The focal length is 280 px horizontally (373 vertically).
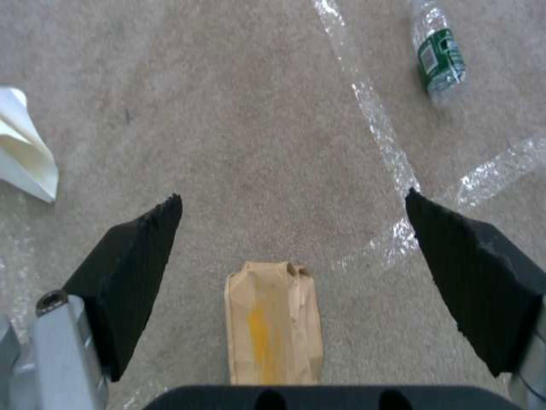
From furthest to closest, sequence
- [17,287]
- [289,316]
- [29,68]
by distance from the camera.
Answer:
[29,68], [17,287], [289,316]

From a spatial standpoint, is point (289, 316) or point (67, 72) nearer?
point (289, 316)

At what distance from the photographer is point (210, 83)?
1.416 feet

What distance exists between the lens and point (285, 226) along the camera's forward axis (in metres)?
0.40

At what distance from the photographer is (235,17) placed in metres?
0.47

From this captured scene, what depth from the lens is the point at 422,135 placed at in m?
0.46

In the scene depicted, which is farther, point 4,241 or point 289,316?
point 4,241

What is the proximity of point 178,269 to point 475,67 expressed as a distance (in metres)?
0.58

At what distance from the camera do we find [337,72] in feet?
1.54

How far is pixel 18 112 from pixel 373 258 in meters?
0.48

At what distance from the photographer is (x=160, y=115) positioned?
0.41m

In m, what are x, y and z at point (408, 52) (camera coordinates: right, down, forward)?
(0.243, -0.206, 0.499)

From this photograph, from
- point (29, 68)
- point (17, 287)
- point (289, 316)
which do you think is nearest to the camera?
point (289, 316)

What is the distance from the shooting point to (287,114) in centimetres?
43.7

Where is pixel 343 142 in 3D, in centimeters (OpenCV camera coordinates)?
(10.9, -7.4, 43.9)

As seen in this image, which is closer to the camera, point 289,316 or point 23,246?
point 289,316

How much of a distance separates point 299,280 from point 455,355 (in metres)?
0.25

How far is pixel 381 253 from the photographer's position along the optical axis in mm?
406

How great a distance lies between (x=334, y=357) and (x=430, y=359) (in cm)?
13.8

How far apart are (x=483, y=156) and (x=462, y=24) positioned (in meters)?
0.21

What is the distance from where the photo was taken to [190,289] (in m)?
0.36

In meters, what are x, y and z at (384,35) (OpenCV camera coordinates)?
(0.199, -0.229, 0.499)

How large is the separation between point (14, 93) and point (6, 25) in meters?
0.15
